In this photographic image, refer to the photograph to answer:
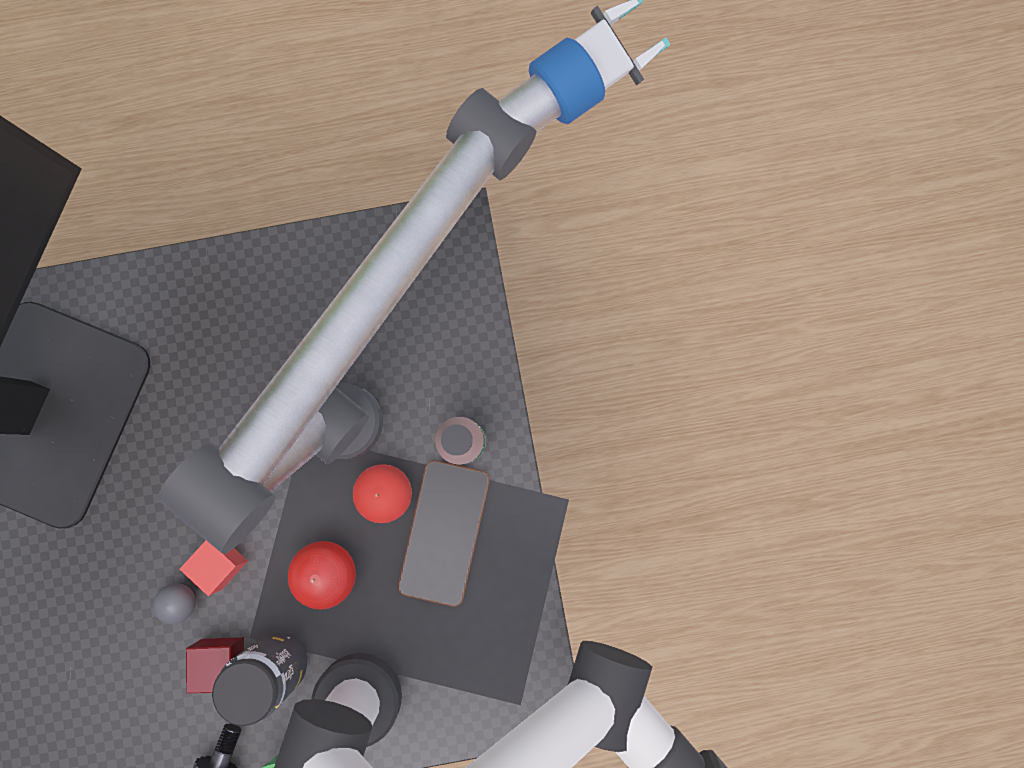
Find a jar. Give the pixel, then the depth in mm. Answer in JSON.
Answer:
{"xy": [259, 679], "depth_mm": 814}

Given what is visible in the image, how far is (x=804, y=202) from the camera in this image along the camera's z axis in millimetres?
1757

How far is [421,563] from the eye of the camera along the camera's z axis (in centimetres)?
93.4

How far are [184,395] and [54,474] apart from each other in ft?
0.54

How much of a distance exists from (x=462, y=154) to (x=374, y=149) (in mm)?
1003

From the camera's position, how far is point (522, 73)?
5.841 ft

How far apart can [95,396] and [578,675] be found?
1.983 feet

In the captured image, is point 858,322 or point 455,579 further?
point 858,322

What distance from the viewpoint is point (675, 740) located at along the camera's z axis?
0.79 metres

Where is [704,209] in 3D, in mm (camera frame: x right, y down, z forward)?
(395, -358, 1756)

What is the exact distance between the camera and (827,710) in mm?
1678

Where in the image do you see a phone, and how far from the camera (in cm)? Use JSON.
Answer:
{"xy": [443, 533], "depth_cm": 93.6}

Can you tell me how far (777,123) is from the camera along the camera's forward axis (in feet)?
5.81

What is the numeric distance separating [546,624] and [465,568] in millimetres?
108

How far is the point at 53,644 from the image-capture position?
3.077 feet

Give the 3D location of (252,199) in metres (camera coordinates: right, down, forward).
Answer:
(-0.535, -0.380, 1.762)

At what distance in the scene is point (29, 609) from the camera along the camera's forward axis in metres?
0.94

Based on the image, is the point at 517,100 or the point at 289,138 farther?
the point at 289,138
